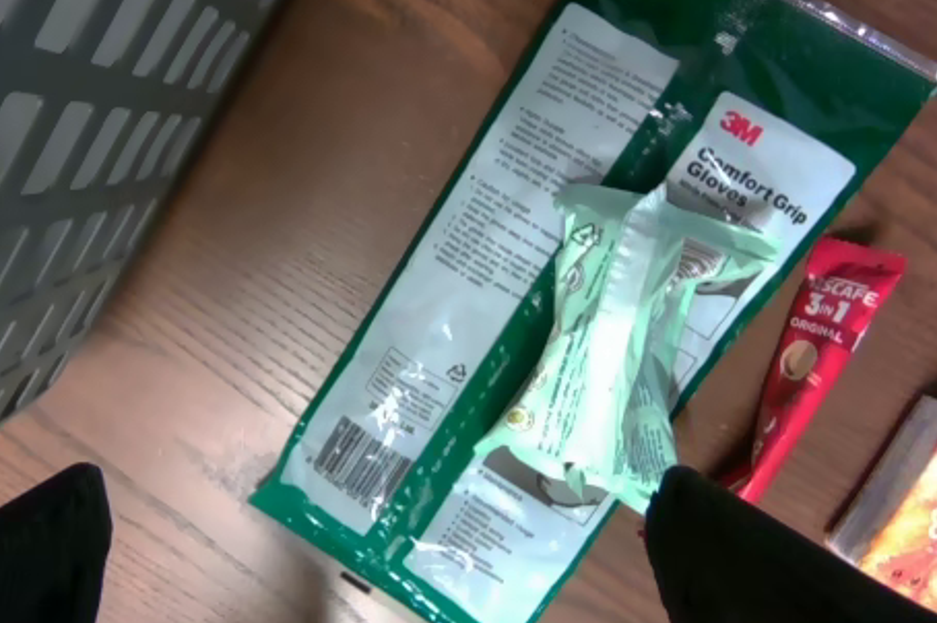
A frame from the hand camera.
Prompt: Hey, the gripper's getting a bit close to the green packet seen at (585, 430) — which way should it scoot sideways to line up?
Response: right

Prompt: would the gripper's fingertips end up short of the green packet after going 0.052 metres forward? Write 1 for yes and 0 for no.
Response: 1

